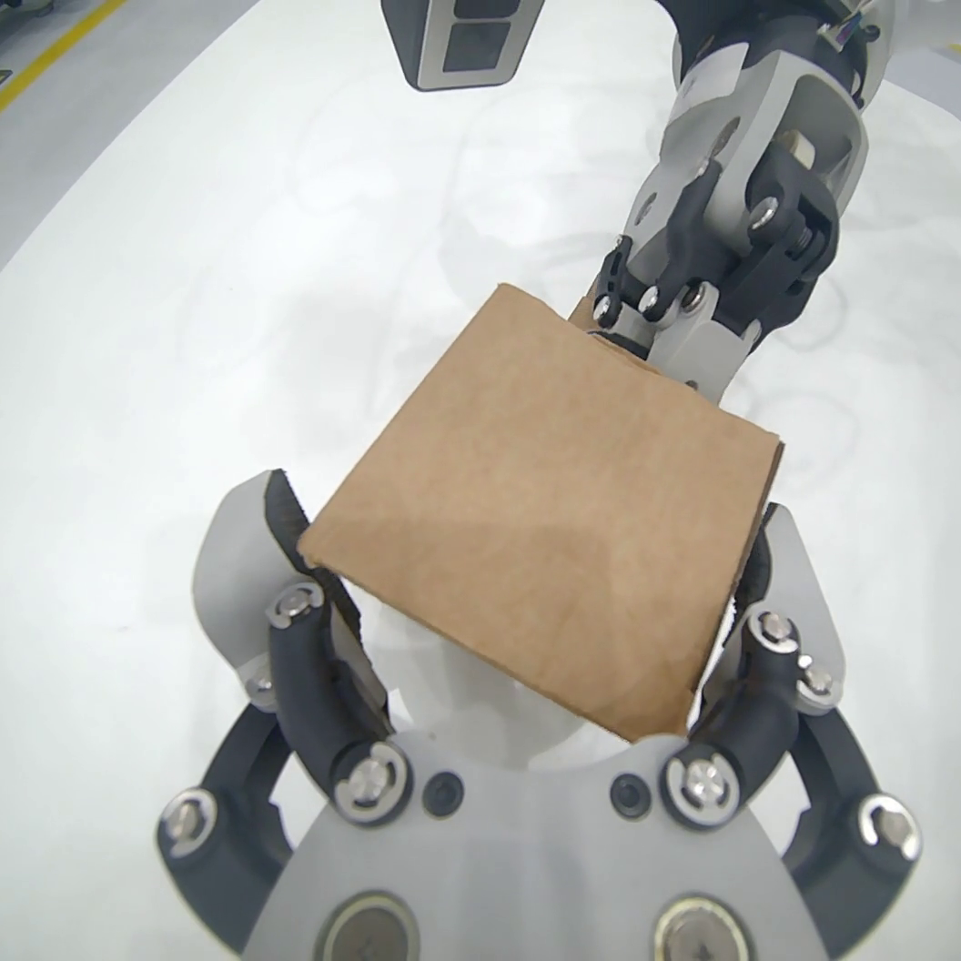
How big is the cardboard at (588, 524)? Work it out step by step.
Physical size: about 7.9 cm
Endpoints: (396, 416), (727, 602)
Size in pixels = sqrt((727 - 396)^2 + (602 - 416)^2) = 380 px
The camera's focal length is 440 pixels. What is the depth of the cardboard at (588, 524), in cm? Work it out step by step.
Depth = focal length * physical size / size in pixels = 440 * 7.9 / 380 = 9.1 cm
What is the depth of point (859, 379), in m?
0.225
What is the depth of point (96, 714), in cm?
12.5
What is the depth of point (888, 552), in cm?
19.2
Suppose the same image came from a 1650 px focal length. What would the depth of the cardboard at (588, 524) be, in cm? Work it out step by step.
Depth = focal length * physical size / size in pixels = 1650 * 7.9 / 380 = 34.3 cm
